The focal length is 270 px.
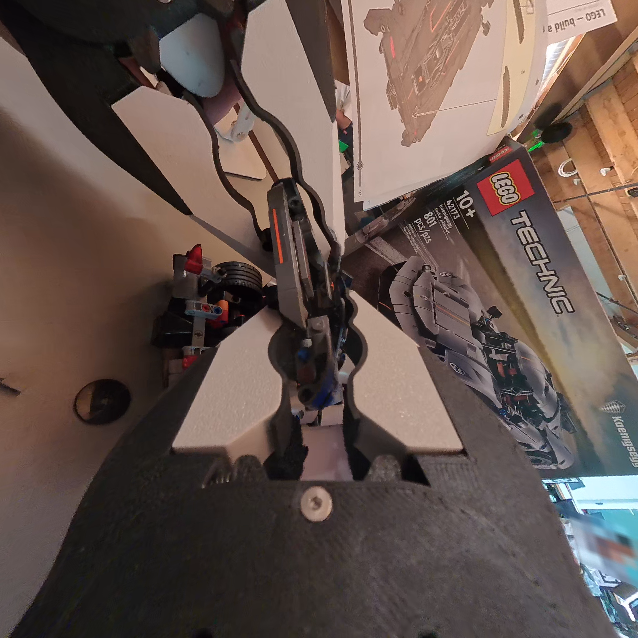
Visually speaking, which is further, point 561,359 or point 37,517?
point 561,359

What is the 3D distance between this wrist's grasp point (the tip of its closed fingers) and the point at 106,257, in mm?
145

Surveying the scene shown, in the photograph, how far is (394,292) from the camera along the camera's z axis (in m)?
0.37

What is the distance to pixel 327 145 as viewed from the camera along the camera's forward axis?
117mm

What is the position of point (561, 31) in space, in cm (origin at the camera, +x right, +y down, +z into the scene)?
(21.8, -25.9, 24.1)

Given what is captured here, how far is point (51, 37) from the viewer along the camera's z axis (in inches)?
3.19

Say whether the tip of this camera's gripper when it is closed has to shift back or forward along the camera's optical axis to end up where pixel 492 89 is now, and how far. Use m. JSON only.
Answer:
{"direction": "forward", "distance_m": 0.081}

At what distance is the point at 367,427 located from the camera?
0.227 feet

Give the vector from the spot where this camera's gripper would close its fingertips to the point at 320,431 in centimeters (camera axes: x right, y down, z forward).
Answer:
(0.1, 12.7, 11.6)

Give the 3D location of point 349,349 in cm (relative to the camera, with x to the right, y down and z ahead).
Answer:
(1.2, 1.3, 10.9)

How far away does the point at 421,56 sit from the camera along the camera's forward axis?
0.20 m

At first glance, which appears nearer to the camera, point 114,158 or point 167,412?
point 167,412

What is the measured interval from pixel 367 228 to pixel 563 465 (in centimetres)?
39.9

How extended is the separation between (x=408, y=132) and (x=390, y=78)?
0.04 m

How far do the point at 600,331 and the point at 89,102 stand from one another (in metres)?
0.43

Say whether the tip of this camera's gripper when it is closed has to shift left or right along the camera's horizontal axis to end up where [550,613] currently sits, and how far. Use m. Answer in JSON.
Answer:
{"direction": "right", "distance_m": 0.033}

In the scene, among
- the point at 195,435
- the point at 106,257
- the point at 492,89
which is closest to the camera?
the point at 195,435

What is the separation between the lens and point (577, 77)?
10.822 feet

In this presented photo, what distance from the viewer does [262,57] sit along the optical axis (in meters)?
0.10

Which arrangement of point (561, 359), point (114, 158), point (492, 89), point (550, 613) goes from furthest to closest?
point (561, 359), point (492, 89), point (114, 158), point (550, 613)

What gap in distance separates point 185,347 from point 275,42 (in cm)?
14.3

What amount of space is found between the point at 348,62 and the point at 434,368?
8.25 inches

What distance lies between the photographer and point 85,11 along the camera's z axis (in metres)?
0.08

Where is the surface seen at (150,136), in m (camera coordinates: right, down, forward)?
(-0.063, -0.068, 0.100)

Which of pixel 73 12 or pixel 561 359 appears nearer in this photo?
pixel 73 12

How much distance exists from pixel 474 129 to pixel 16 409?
0.38 meters

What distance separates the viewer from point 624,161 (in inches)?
151.41
